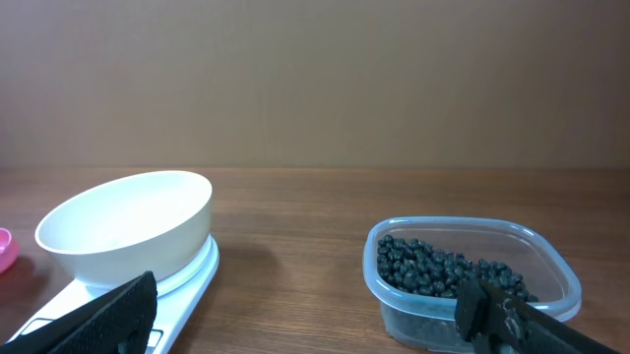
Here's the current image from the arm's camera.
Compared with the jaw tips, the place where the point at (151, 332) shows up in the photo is lower.
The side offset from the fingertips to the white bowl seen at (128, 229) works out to 22.7 centimeters left.
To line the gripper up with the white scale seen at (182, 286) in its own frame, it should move 13.4 centimeters left and 16.7 centimeters down.
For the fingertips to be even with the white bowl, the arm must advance 25.4 centimeters.
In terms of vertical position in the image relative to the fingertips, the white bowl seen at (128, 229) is further up.
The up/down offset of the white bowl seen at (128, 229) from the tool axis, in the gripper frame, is 15.1 centimeters down.
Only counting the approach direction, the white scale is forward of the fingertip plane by 17.7 centimeters.
